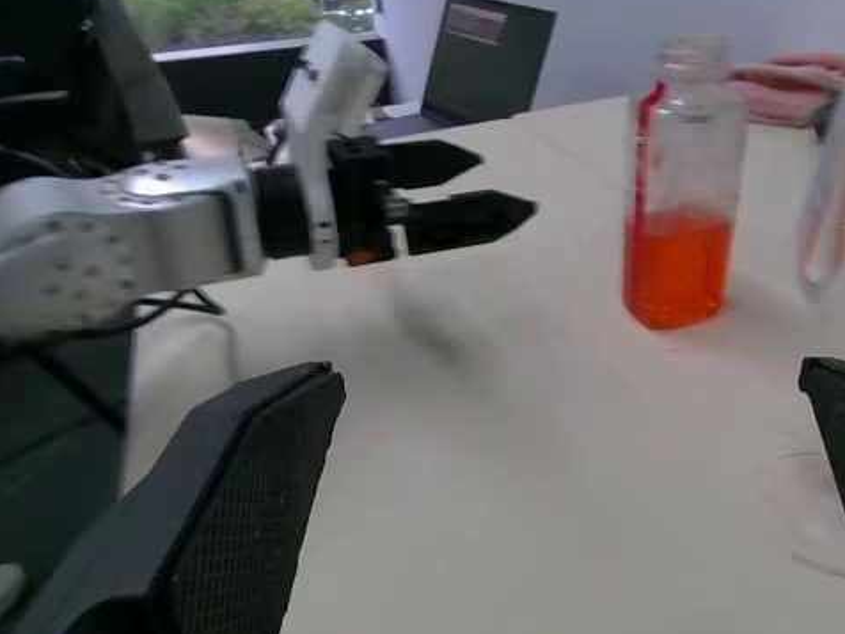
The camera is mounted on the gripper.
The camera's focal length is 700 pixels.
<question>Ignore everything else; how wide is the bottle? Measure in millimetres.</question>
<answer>~59 millimeters.</answer>
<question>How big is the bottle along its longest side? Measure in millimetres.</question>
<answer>~156 millimeters.</answer>
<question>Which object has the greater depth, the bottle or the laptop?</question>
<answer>The laptop.</answer>
